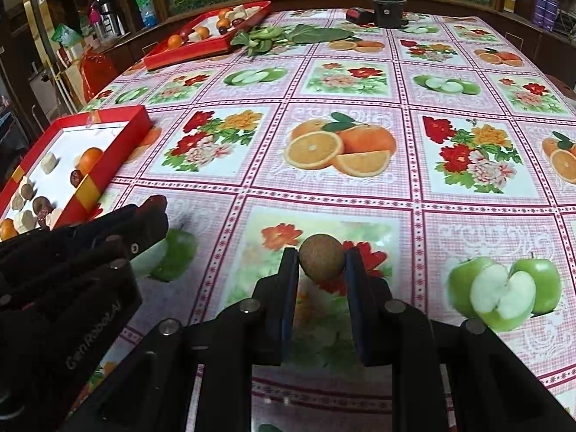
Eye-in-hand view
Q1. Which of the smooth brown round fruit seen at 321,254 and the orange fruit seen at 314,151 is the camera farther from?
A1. the orange fruit

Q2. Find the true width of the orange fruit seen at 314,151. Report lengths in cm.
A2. ~4.8 cm

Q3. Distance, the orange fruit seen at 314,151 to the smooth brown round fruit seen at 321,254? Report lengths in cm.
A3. ~11.8 cm

